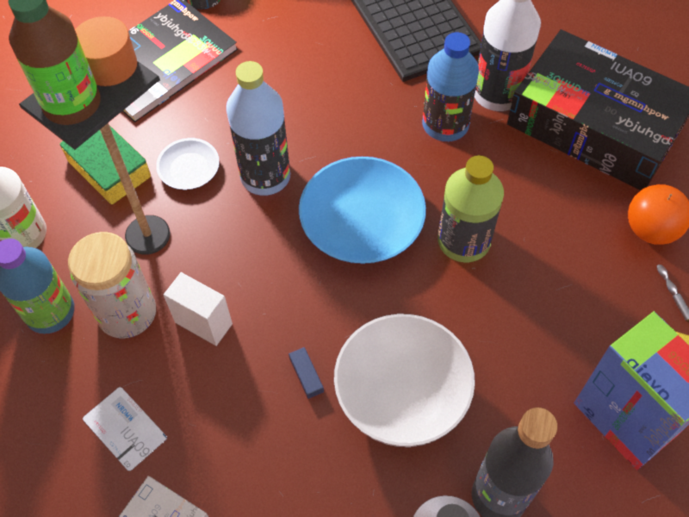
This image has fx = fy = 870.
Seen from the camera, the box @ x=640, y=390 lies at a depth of 84 centimeters.
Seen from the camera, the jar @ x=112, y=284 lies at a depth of 92 centimeters.
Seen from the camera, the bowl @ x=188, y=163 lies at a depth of 114 centimeters.
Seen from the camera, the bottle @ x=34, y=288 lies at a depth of 94 centimeters.
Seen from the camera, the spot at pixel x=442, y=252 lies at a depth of 108 centimeters.
